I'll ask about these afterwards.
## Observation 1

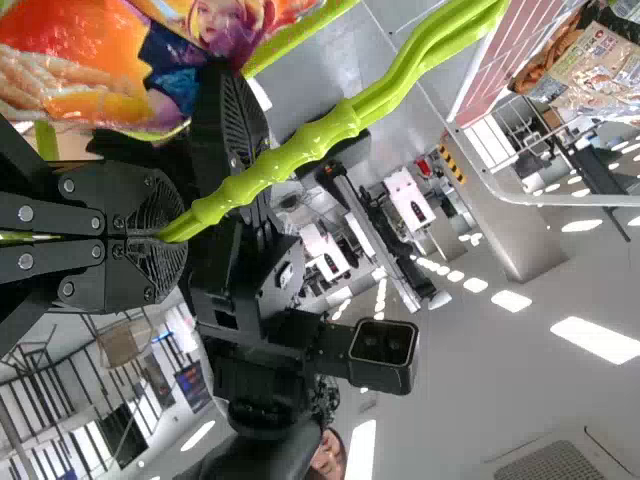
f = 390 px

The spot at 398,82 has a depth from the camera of 13.1 cm.
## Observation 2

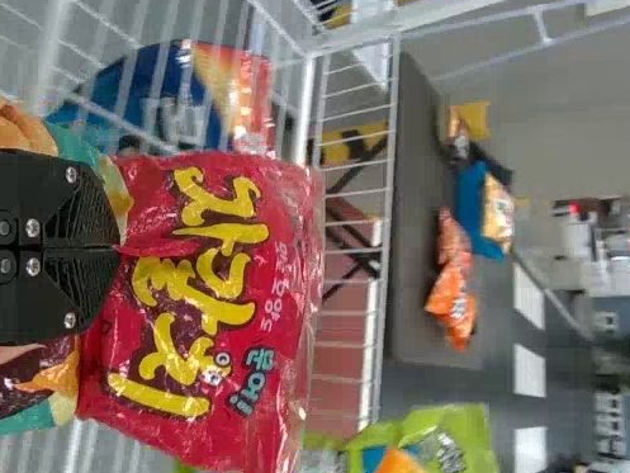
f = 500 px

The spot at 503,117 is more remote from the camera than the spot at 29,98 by 142.3 cm.
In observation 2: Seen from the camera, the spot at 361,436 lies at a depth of 31.8 cm.
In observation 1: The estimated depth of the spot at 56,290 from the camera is 13.1 cm.
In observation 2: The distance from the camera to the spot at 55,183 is 13.2 cm.
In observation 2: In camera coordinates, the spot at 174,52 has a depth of 42.3 cm.
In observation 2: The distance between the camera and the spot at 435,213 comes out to 135.1 cm.
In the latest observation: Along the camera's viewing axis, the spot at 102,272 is 16.1 cm out.
